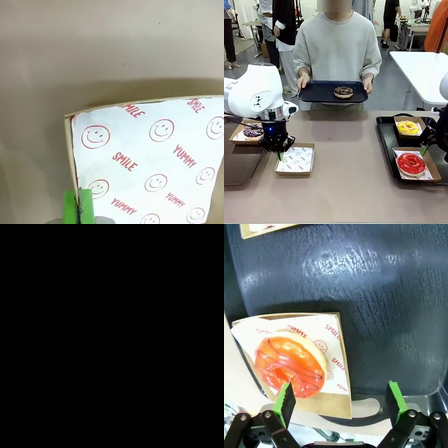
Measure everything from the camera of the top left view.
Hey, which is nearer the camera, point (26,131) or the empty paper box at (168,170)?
That would be point (26,131).
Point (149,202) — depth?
About 18.7 cm.
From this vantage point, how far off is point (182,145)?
Close to 17.0 cm.
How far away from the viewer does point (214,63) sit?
Estimated at 15.1 cm.
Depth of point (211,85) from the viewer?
Around 15.7 cm.
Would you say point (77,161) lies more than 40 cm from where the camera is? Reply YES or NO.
NO.
